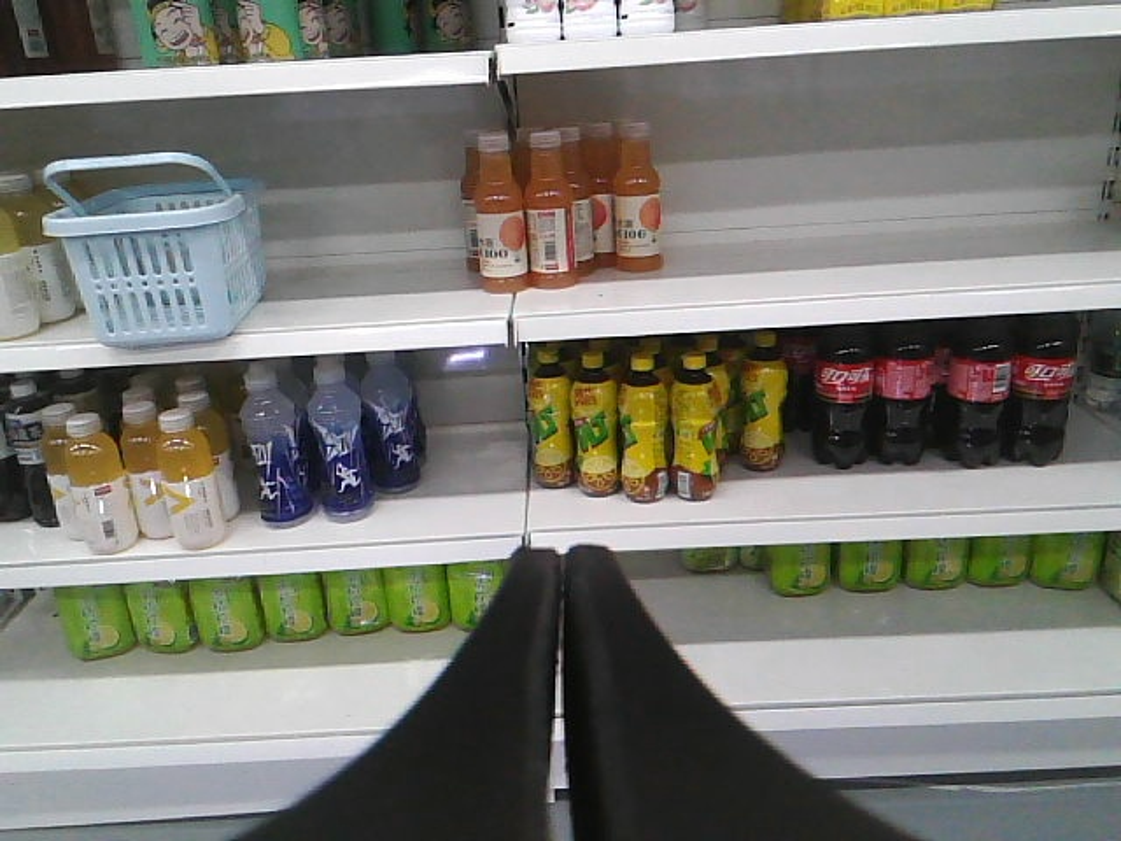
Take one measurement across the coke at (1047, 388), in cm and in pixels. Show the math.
Actual size ≈ 7.6 cm
Edge pixels: (1013, 384), (1070, 392)
Apparent size = √((1070 − 1013)² + (392 − 384)²) = 58 px
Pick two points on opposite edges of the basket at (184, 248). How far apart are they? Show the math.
Actual size ≈ 23.6 cm
Edge pixels: (67, 252), (262, 247)
Apparent size = √((262 − 67)² + (252 − 247)²) = 195 px
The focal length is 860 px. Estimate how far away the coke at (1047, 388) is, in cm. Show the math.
Depth = focal length × actual size / apparent size = 860 × 7.6 / 58 = 112.7 cm
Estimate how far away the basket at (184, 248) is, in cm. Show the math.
Depth = focal length × actual size / apparent size = 860 × 23.6 / 195 = 104.1 cm
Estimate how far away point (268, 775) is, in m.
1.22
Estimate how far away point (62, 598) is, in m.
1.30
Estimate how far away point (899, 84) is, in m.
1.26
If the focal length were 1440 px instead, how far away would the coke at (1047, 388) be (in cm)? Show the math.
Depth = focal length × actual size / apparent size = 1440 × 7.6 / 58 = 188.7 cm
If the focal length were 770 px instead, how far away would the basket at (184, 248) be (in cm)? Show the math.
Depth = focal length × actual size / apparent size = 770 × 23.6 / 195 = 93.2 cm
